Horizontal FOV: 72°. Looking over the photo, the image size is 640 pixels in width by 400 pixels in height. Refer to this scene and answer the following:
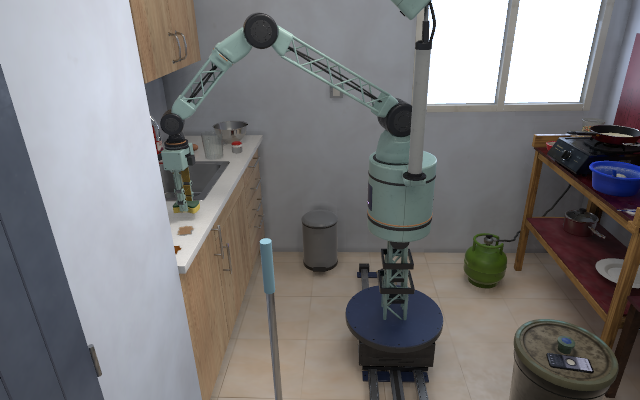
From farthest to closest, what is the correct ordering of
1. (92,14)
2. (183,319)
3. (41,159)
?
1. (183,319)
2. (92,14)
3. (41,159)

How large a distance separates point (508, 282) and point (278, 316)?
152.5 cm

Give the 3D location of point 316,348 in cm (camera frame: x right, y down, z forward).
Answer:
(-1.9, 80.8, 239.8)

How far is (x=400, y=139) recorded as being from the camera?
1810 millimetres

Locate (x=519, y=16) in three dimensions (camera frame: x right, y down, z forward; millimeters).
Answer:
(1194, -1099, 2639)

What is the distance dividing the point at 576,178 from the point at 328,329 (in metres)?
1.539

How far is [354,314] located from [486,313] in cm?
90.7

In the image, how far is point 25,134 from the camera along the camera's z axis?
78.0 cm

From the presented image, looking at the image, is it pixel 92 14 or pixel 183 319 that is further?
pixel 183 319

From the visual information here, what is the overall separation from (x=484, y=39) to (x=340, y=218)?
1.493 meters

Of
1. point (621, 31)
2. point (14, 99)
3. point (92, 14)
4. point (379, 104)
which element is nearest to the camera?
point (14, 99)

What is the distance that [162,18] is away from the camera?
203.0 centimetres

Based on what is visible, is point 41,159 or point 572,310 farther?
point 572,310

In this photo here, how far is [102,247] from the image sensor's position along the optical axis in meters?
1.029

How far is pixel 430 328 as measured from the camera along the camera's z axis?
2142 millimetres

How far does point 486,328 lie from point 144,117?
84.63 inches

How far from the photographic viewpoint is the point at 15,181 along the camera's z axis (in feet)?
2.320

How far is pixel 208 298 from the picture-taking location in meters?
1.899

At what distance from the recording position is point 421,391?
2.071 m

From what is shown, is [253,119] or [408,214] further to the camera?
[253,119]

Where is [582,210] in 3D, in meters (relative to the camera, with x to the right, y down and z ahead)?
(1.556, 0.062, 2.613)

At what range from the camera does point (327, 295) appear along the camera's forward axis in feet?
9.272

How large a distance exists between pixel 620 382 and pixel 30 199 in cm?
255.8
